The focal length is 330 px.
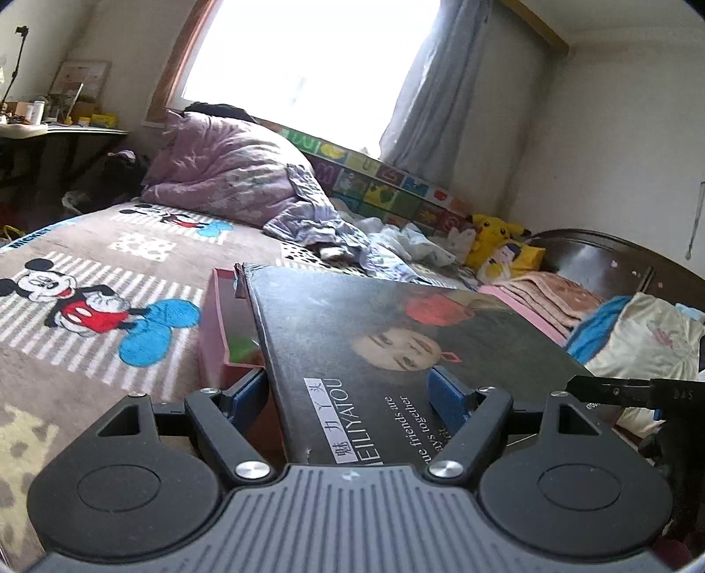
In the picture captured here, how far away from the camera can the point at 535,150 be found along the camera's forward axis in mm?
1833

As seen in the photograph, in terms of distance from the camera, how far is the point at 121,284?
17.61 inches

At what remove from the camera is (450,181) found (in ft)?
6.194

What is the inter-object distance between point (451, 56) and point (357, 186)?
0.986 meters

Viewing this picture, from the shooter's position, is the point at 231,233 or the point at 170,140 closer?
the point at 231,233

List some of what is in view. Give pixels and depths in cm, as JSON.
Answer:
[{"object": "dark-lidded box", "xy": [397, 335], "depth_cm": 16.9}]

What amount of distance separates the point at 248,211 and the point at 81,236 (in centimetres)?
62.5

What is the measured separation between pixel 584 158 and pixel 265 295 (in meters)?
2.077

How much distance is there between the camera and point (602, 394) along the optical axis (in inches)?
6.67

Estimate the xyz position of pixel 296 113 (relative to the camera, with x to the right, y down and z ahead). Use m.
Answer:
(-0.286, -0.969, 1.571)

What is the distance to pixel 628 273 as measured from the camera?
1.091 meters

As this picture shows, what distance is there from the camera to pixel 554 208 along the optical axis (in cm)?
165.6

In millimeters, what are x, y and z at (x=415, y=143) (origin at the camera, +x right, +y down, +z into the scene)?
(366, -829, 1669)

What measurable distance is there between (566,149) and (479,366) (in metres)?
2.124

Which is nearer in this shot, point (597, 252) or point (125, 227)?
point (125, 227)

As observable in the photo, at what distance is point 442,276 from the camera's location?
4.845 feet

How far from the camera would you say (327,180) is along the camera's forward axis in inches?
67.09
